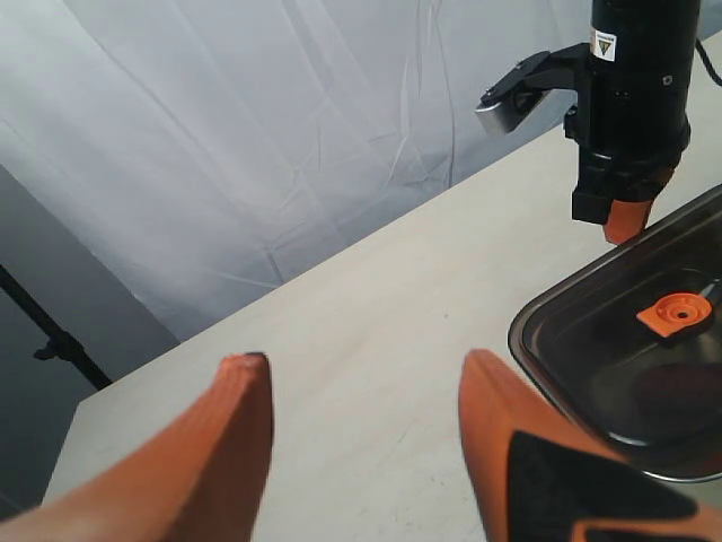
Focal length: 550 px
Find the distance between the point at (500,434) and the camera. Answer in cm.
9.2

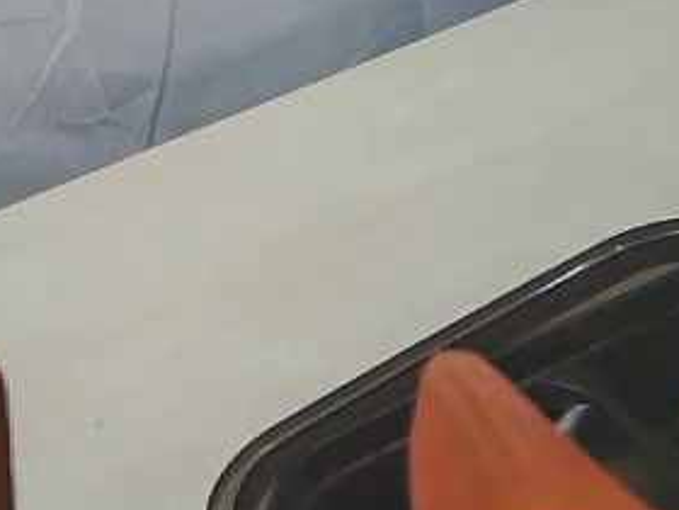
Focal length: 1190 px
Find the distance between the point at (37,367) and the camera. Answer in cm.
59.6

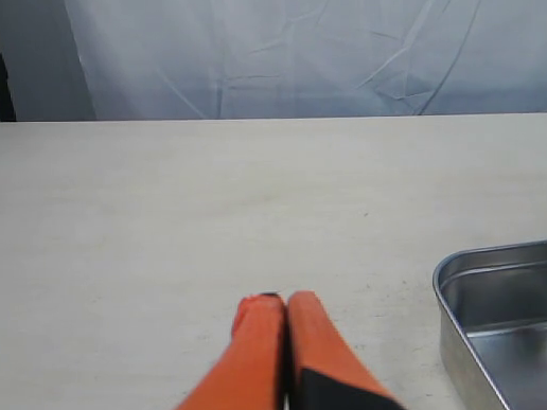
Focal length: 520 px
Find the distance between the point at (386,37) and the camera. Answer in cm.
69.8

